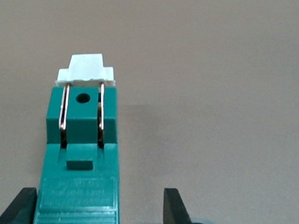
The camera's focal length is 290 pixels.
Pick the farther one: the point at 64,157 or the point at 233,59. point at 233,59
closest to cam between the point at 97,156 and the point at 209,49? point at 97,156
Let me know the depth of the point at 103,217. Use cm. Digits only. 14.2
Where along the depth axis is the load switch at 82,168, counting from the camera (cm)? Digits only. 15.7
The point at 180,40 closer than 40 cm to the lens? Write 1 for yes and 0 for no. 1
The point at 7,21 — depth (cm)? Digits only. 30.3
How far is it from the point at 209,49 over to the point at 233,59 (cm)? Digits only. 2.6
